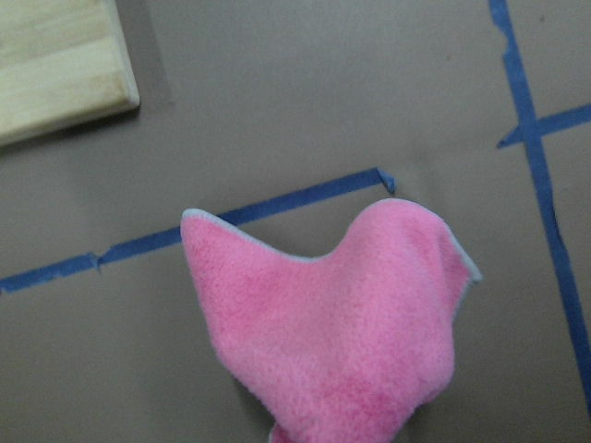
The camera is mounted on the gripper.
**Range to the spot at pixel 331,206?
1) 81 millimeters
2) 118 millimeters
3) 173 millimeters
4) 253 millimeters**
4) 253 millimeters

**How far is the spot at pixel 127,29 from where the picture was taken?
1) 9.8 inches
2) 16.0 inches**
1) 9.8 inches

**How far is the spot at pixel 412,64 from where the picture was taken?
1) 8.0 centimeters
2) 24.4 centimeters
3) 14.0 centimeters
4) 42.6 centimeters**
2) 24.4 centimeters

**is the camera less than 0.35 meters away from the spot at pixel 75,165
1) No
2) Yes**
2) Yes

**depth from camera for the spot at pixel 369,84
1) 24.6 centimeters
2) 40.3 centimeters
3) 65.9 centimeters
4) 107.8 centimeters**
1) 24.6 centimeters

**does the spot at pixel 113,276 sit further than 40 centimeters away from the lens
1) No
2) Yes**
1) No

